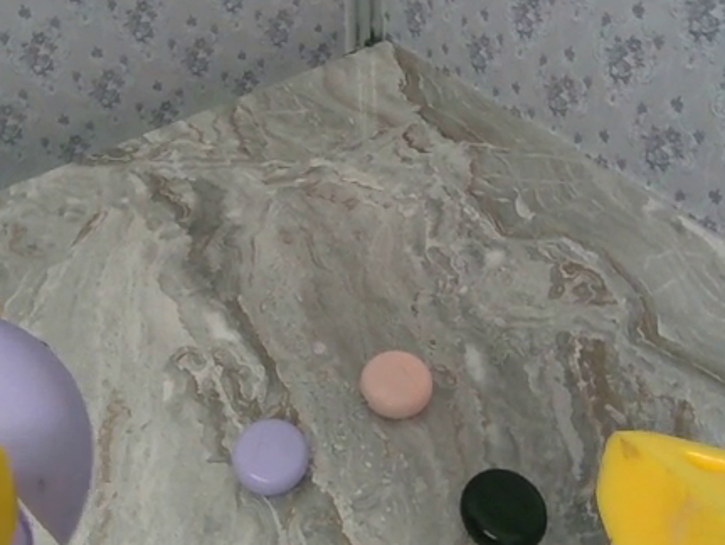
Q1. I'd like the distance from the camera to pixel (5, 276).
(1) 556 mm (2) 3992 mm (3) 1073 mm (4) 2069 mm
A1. 1

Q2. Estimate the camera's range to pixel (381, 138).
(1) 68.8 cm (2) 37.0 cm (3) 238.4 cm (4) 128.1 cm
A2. 1

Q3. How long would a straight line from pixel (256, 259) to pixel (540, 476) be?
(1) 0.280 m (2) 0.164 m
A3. 1

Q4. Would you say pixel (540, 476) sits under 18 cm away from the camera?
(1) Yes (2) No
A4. 2

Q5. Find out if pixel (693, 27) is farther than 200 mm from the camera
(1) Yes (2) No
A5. 1

